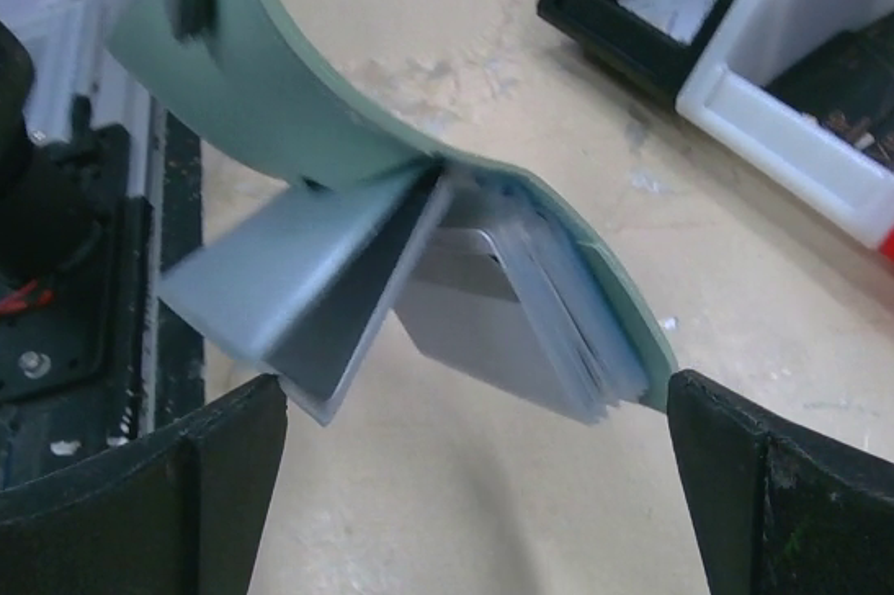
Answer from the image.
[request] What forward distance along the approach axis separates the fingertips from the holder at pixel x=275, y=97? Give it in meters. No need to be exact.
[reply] Approximately 0.02 meters.
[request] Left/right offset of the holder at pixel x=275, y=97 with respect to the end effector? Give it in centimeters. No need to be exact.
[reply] 4 centimeters to the left or so.
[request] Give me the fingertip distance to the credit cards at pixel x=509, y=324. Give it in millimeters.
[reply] roughly 16 millimeters
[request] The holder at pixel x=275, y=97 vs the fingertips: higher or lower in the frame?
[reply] The holder at pixel x=275, y=97 is higher in the frame.
